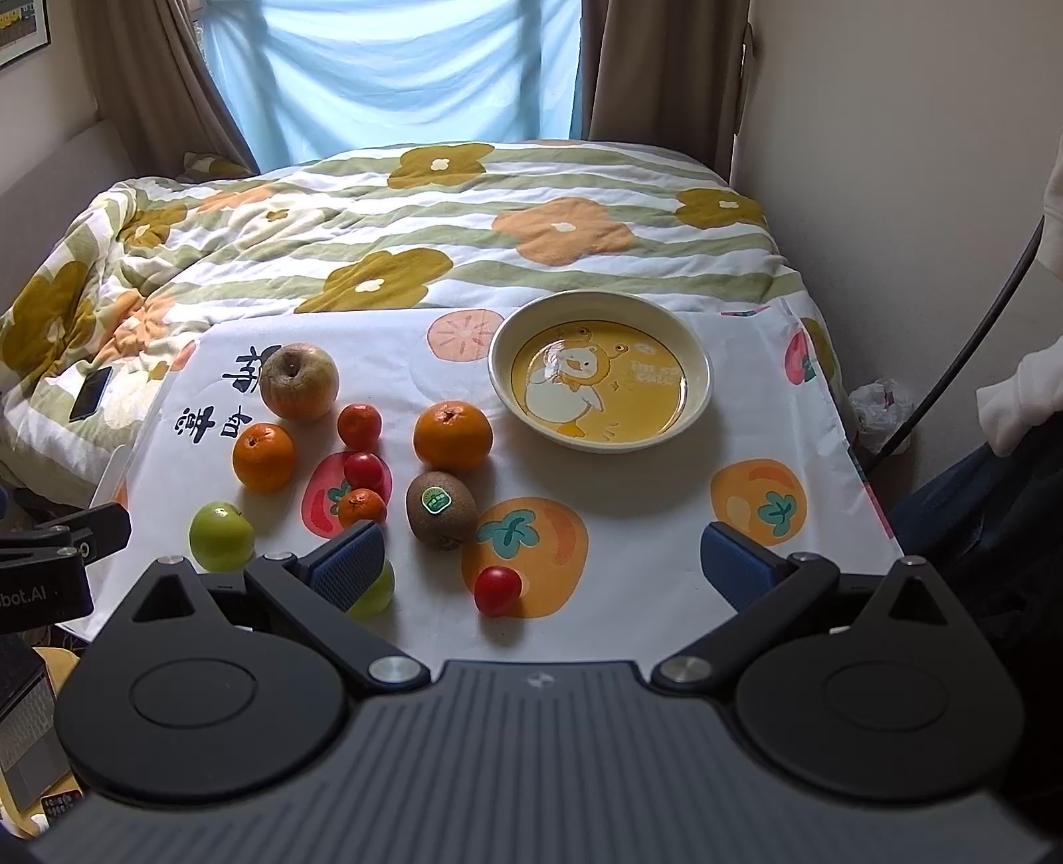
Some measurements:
Using top-left origin pixel coordinates, which of the cherry tomato at (497,589) or the larger orange at (454,436) has the minimum vertical coordinate?
A: the cherry tomato
B: the larger orange
Answer: B
If you covered the half of the photo that does show the part of the yellow duck bowl at (698,373), which half would stay visible, left or right?
A: left
B: right
Answer: A
If the image is read out row by row starting from the top, is the cherry tomato at (497,589) reached after the larger orange at (454,436)?
A: no
B: yes
Answer: B
